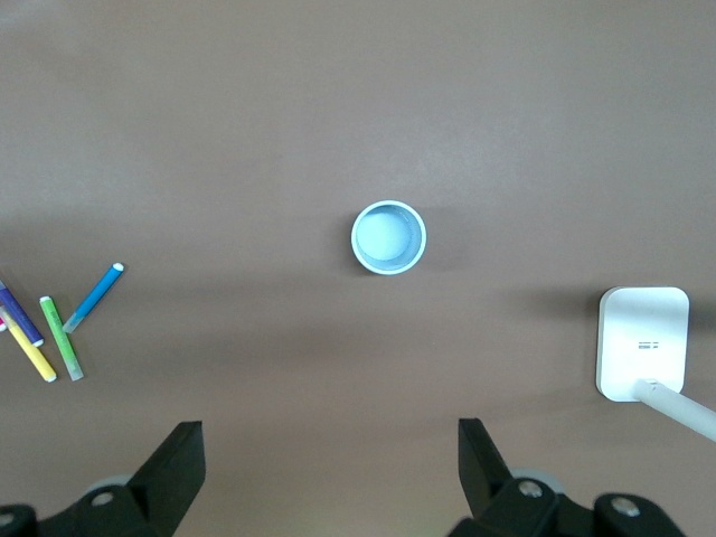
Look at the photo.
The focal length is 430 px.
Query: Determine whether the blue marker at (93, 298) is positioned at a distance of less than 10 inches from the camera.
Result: No
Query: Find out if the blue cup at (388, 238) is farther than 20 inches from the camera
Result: Yes
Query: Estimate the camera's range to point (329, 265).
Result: 24.7 inches
